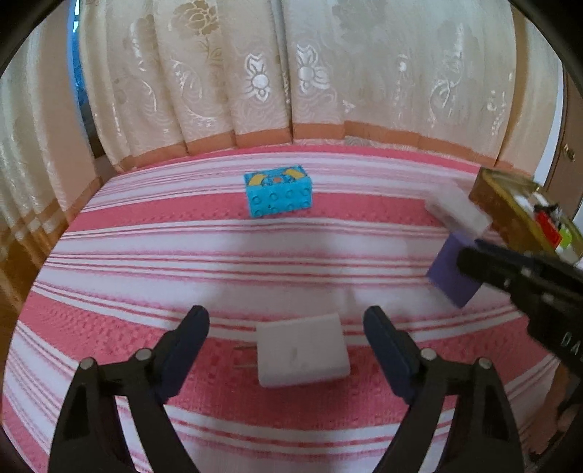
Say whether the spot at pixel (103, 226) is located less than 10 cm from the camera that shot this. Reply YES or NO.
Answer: NO.
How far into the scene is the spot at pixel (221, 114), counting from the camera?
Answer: 31.4 cm.
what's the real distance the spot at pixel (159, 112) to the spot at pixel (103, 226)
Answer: 21.6 cm.
